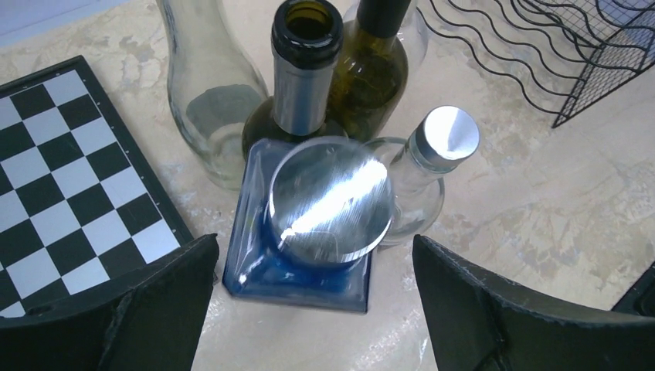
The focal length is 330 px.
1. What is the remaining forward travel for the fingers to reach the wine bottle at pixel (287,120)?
6.1 centimetres.
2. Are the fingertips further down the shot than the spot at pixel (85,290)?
Nope.
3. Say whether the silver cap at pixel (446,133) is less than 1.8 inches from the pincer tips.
Nope.
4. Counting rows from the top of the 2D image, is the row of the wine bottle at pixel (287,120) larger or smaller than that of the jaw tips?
Smaller.
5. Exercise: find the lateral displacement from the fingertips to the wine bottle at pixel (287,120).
1.5 centimetres left.
